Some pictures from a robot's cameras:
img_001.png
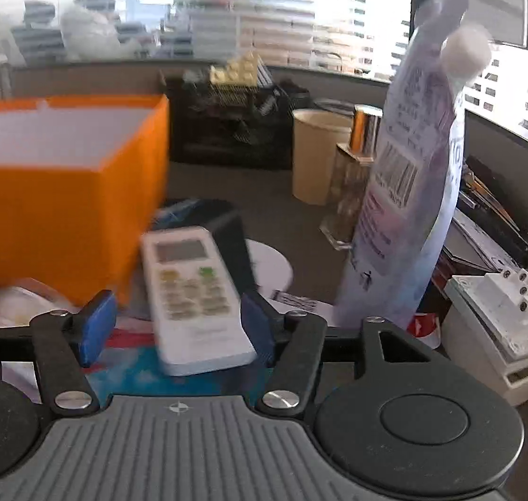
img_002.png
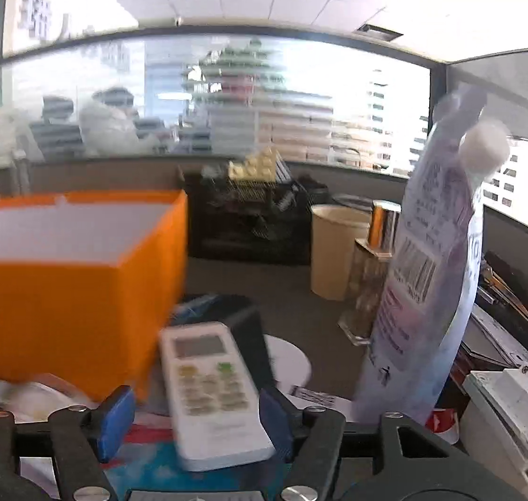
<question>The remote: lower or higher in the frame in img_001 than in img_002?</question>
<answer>higher</answer>
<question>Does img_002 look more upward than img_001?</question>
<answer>yes</answer>
